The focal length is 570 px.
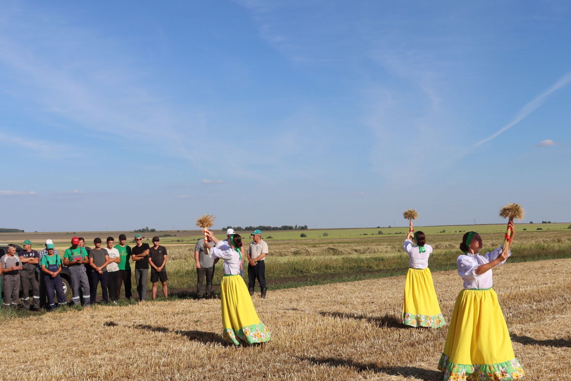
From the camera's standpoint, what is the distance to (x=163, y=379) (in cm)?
866

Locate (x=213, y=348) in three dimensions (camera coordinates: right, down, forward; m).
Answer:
(-1.31, 2.92, 10.52)

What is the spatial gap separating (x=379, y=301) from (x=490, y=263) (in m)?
9.42

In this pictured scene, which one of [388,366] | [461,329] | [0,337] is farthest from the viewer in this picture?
[0,337]

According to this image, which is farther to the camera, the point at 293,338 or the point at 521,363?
the point at 293,338

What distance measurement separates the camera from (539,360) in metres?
8.37

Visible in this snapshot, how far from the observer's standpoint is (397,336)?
35.7ft

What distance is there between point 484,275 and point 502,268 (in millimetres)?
20756

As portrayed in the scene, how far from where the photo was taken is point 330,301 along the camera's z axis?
1651 centimetres

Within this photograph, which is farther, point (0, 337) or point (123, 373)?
point (0, 337)

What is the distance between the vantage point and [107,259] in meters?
17.1

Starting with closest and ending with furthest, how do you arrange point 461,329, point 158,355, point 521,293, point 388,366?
point 461,329 → point 388,366 → point 158,355 → point 521,293

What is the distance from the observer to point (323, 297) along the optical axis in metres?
17.6

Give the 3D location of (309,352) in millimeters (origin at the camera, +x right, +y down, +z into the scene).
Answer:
(428, 2851, 9908)

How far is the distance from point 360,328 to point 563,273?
13309mm

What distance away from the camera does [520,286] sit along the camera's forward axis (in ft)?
59.1

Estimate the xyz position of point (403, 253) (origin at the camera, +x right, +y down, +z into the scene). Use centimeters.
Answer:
(841, 449, 3985)

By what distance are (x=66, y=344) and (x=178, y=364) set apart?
11.0ft

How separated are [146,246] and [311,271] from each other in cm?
1308

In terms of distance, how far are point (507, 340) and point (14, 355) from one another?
8.71 metres

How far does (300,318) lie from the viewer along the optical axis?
43.6 ft

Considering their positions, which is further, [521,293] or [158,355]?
[521,293]

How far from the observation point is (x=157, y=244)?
1785 centimetres
